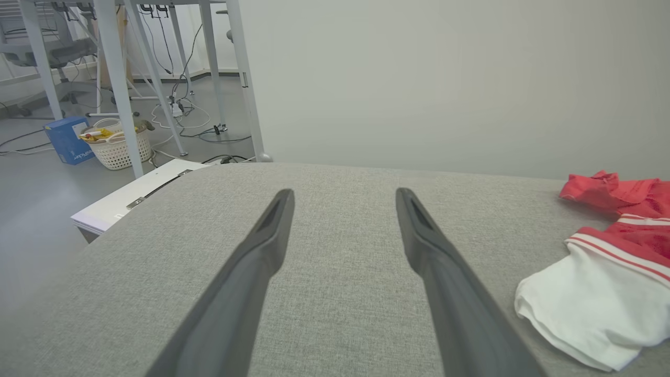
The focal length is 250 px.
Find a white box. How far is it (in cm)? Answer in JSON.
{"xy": [131, 197], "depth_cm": 66.9}
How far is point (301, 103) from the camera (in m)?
0.60
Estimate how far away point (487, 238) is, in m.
0.25
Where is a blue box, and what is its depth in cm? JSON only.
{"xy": [67, 138], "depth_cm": 113.6}
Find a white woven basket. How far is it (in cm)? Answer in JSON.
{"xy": [118, 151], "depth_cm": 109.7}
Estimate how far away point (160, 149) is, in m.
1.32
